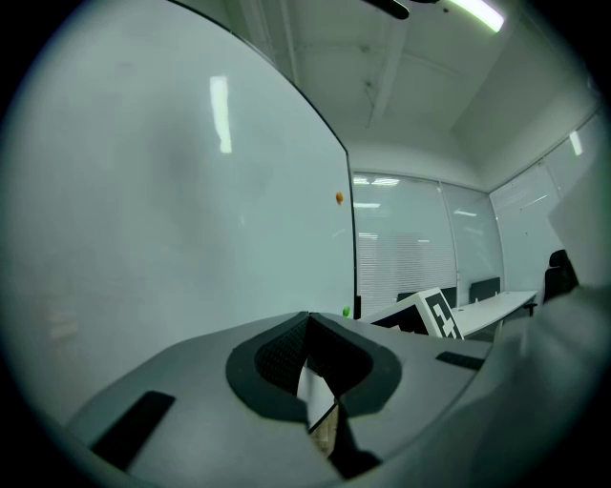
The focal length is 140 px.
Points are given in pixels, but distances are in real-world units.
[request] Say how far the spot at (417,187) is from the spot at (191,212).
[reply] ~208.0 centimeters
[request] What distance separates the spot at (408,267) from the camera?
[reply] ~130.1 centimeters
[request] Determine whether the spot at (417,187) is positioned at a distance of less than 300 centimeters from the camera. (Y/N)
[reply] Y
